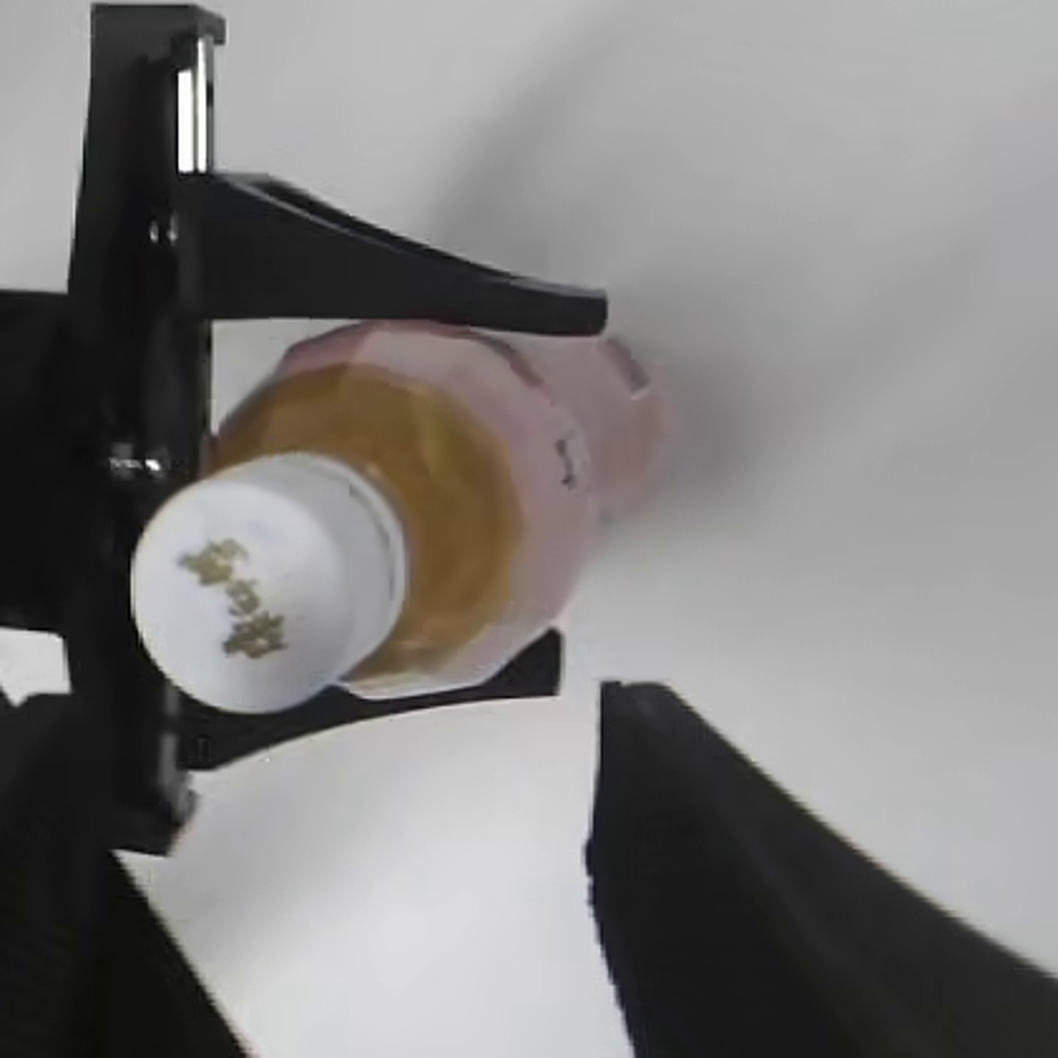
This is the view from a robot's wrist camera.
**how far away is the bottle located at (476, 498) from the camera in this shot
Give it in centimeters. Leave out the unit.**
16.8

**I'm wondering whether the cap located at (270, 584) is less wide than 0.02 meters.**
no

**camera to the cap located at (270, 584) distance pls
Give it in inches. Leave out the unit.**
5.4

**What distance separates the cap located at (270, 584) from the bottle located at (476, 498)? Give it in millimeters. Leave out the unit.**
41

